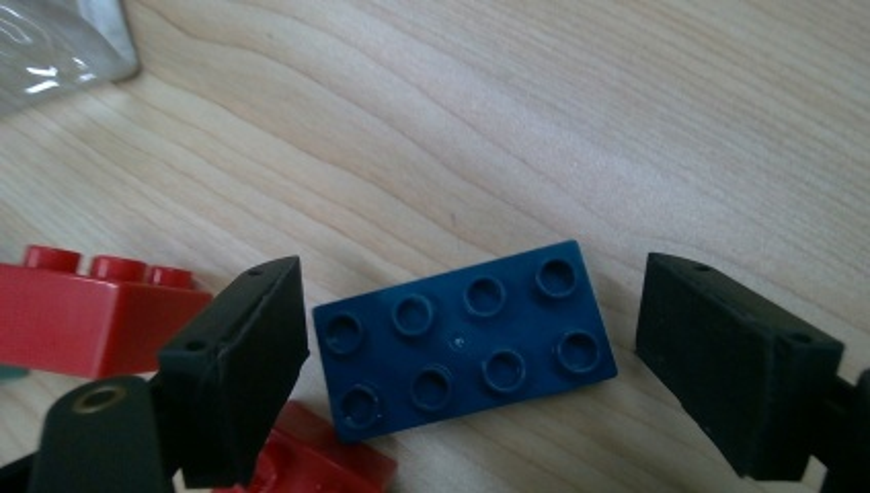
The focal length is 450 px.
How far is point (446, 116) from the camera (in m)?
0.12
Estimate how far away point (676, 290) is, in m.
0.08
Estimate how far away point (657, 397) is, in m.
0.10
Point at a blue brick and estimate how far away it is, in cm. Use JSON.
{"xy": [460, 344], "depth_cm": 9.8}
